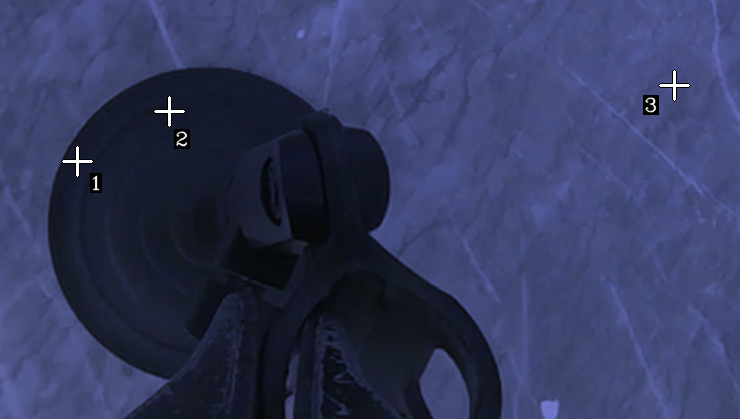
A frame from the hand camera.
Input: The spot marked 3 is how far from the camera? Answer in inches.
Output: approx. 15.1 in
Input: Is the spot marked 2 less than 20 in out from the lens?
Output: yes
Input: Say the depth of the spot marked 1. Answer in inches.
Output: approx. 12.0 in
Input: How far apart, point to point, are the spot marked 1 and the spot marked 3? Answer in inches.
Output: approx. 9.9 in
